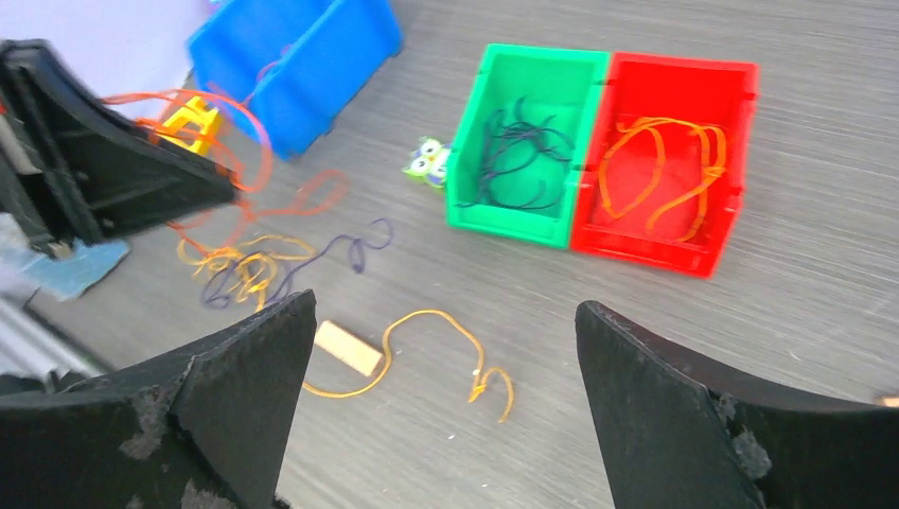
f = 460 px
How far forward, along the gripper's axis, is the wooden block located at [360, 355] from the tips of the jaws?
=> 12.8 centimeters
quick check: the wooden block located at [360, 355] left or right of the tool tip
=> Left
